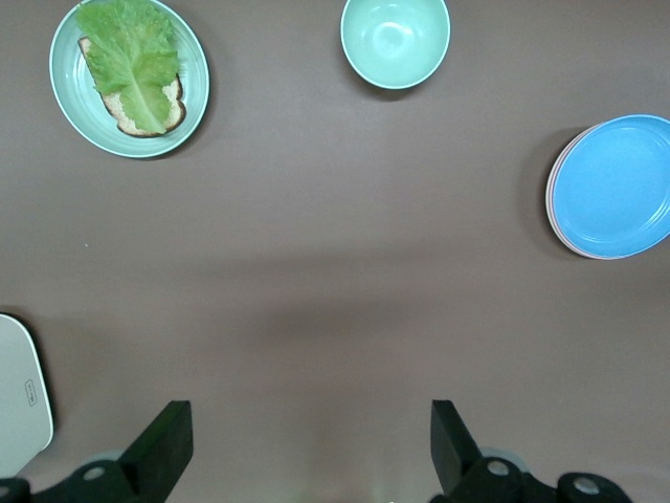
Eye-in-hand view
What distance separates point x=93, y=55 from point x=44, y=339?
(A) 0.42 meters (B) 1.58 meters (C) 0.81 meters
A
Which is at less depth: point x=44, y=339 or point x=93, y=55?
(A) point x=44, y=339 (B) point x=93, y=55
B
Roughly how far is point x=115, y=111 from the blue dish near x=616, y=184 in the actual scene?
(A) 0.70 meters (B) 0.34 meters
A
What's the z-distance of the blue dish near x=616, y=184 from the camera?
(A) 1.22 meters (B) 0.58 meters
B
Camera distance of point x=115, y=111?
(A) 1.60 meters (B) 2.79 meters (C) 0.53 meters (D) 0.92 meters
C
